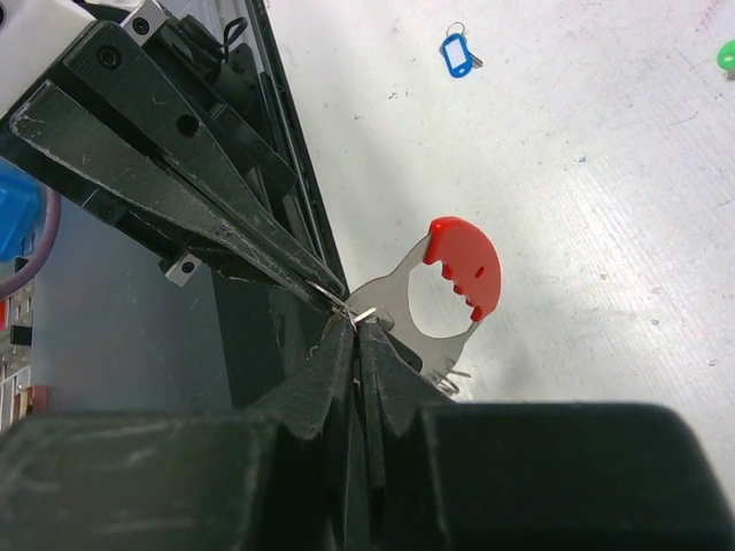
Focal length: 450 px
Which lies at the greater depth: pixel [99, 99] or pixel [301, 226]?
Pixel [301, 226]
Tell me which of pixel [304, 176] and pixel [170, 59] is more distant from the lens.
Pixel [304, 176]
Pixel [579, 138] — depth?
Around 351 mm
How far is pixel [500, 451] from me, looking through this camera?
Around 31 mm
